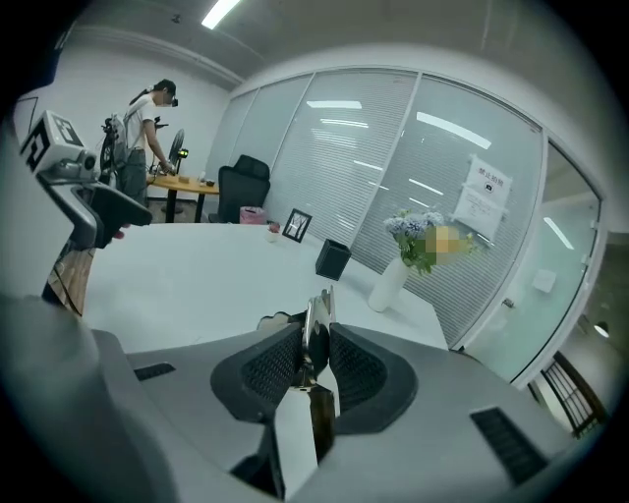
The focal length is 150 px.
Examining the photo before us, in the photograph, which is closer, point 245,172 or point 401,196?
point 401,196

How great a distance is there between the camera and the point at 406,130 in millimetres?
777

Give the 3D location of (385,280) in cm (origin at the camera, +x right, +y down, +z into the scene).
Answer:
(21.4, 9.0, 42.3)

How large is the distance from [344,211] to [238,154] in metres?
1.793

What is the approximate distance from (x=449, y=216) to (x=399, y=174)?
0.425 metres

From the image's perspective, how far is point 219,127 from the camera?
206.3 centimetres

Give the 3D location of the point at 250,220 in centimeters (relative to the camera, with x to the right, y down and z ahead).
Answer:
(-58.2, -27.3, 125.6)

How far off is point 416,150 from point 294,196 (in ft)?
3.398

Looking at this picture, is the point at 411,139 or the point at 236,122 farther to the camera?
the point at 236,122

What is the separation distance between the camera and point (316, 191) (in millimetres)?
1187

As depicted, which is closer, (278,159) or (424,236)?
(424,236)

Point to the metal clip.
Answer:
(316,313)

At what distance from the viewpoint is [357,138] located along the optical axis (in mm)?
963

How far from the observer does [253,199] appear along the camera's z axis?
1.337 meters

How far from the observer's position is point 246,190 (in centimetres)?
125.1

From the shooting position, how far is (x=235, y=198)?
3.971ft

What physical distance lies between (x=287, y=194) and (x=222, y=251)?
42.45 inches

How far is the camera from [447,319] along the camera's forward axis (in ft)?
2.495
